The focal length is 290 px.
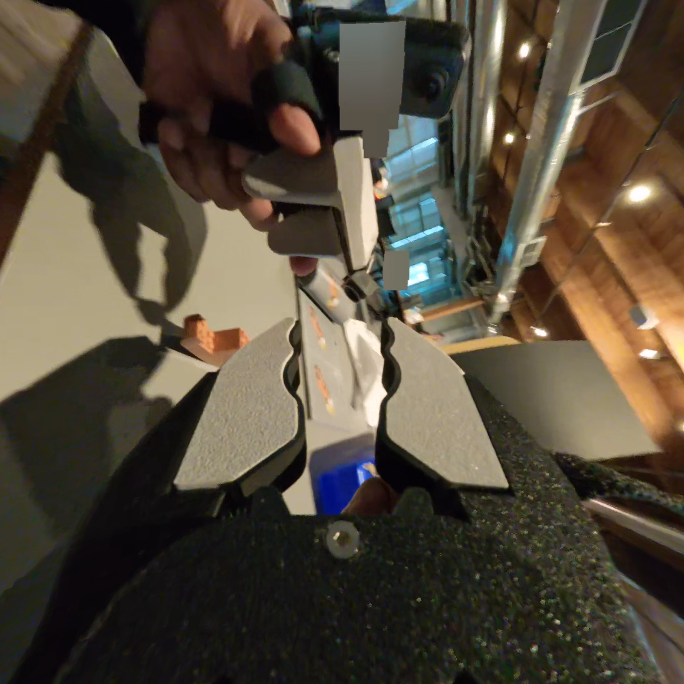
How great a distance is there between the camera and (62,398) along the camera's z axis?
4.61 inches

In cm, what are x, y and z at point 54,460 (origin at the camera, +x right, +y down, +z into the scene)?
(-10.9, 4.5, 10.9)

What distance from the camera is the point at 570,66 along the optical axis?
2.23 meters

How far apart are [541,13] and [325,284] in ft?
16.66

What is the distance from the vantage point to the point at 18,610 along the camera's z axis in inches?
3.58

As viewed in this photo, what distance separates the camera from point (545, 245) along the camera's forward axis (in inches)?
178.74

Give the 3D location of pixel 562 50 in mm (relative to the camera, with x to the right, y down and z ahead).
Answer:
(1735, -2293, 2259)

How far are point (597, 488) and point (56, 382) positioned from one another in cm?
20.0

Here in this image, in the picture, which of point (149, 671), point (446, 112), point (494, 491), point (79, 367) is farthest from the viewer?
point (446, 112)

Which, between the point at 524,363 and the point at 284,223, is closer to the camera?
the point at 284,223

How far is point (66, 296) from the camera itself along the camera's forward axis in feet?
0.42

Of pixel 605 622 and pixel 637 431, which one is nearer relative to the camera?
pixel 605 622

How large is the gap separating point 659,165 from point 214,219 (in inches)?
165.62

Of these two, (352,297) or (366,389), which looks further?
(366,389)

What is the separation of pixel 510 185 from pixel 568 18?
291.9cm

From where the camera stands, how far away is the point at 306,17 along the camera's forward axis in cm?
16.0

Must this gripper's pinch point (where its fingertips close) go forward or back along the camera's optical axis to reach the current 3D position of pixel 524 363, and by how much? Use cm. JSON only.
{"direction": "forward", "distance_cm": 57.0}

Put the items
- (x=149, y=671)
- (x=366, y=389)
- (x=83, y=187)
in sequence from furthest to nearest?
(x=366, y=389), (x=83, y=187), (x=149, y=671)

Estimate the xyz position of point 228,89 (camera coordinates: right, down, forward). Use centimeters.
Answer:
(-6.0, -13.3, 15.2)

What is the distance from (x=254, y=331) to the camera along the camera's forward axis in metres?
0.27

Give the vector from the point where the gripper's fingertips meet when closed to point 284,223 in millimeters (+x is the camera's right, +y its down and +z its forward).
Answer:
(-36, -64, 35)

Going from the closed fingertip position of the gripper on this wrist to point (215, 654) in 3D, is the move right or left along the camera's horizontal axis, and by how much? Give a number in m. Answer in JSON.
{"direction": "left", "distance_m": 0.017}

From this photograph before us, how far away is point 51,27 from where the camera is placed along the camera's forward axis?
0.92m

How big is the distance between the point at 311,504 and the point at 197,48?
13.02 inches

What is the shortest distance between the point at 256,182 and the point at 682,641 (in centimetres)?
713.6

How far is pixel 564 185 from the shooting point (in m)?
3.56

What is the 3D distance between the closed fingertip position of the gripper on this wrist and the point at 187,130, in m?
0.13
